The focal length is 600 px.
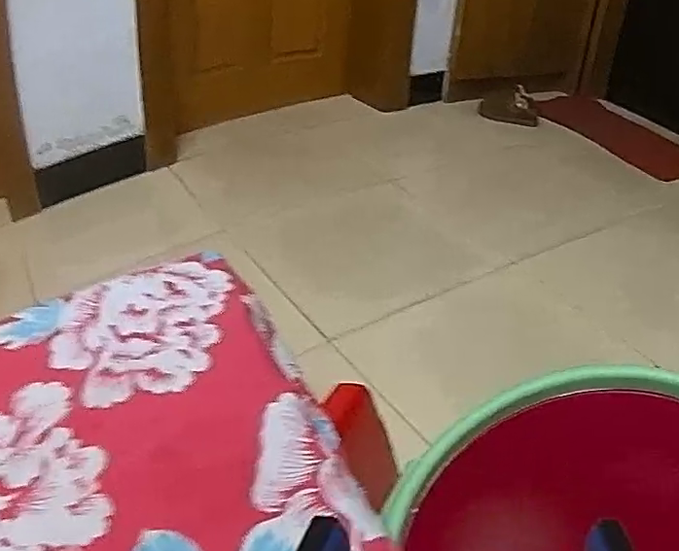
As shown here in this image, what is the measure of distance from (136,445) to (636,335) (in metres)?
1.14

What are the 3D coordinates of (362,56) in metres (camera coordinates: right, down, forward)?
(0.055, -0.841, 2.197)

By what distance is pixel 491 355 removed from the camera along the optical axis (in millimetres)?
1102

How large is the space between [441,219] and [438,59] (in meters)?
0.98

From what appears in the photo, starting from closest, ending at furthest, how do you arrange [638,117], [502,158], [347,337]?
[347,337] → [502,158] → [638,117]

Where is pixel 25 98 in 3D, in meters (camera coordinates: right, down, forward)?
(-0.891, -0.516, 1.459)

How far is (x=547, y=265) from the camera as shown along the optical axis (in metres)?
1.36

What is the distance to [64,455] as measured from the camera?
247 mm

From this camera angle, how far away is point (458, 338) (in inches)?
44.93

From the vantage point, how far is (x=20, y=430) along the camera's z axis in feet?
0.85

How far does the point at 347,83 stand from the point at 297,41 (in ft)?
1.00

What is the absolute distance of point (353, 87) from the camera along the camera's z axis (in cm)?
229.9

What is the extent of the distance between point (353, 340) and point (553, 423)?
2.760 feet

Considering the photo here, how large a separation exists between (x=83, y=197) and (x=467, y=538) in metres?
1.64

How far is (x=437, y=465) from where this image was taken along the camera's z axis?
0.28 meters

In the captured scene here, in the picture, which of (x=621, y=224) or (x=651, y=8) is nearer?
(x=621, y=224)

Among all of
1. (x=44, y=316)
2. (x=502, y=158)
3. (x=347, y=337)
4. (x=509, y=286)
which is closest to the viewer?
(x=44, y=316)

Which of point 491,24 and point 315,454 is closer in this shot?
point 315,454

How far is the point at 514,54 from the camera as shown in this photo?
2321 mm

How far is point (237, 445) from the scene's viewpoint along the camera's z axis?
25.0 cm

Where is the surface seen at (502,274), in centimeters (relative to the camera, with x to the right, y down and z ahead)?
(36.6, -0.6, 132.2)

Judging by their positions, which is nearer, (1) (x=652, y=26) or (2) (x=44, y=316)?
(2) (x=44, y=316)

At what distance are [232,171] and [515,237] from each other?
85.0 centimetres
